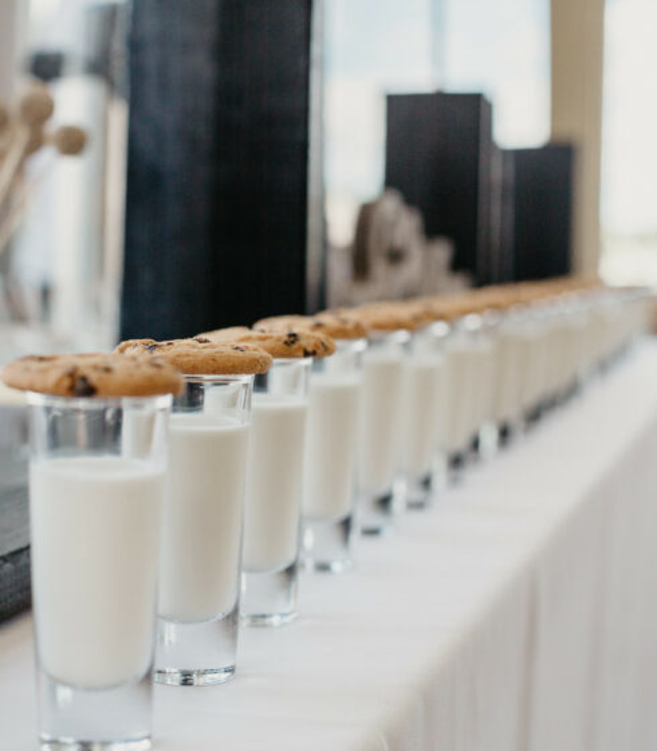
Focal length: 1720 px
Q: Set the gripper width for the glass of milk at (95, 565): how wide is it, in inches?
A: roughly 1.4 in
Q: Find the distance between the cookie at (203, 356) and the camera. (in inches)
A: I'd estimate 21.7 in.
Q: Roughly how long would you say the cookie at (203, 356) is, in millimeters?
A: About 49 mm.
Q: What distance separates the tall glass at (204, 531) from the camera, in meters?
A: Roughly 0.560 m from the viewpoint.
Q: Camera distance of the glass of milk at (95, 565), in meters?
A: Its depth is about 0.493 m.
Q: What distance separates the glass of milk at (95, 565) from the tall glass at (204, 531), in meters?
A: It comes to 0.072 m.
